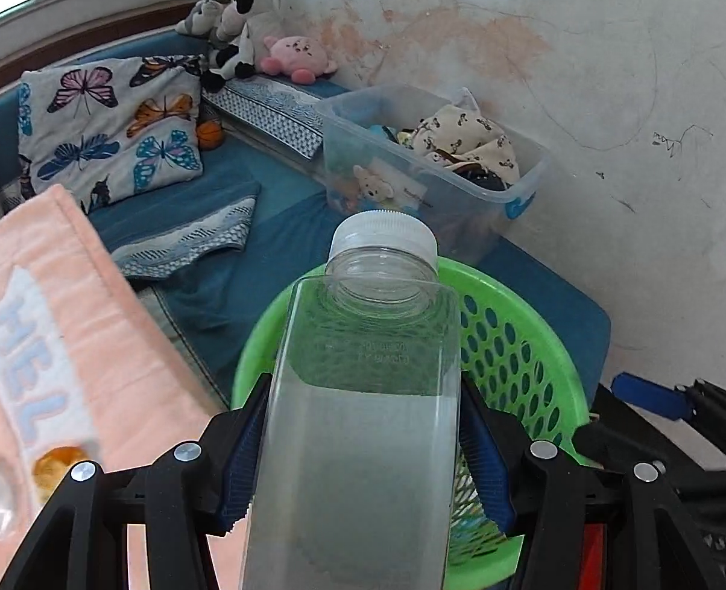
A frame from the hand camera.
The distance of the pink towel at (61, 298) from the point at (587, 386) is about 84.0 cm.
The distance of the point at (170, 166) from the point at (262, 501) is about 98.5 cm.
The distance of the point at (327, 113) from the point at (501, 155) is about 34.4 cm.
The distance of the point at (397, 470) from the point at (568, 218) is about 83.0 cm.
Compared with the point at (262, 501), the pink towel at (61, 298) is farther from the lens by 16.9 cm.
